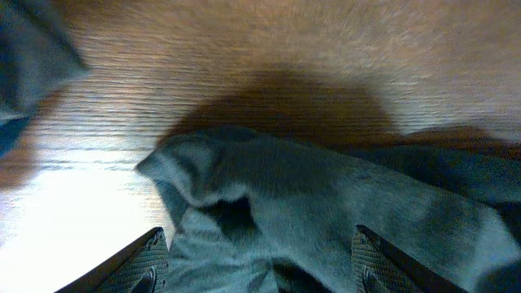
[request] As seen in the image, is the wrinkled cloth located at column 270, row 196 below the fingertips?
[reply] no
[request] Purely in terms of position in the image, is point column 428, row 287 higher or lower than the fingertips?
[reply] lower
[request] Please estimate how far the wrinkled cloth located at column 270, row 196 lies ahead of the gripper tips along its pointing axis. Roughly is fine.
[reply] ~1 cm
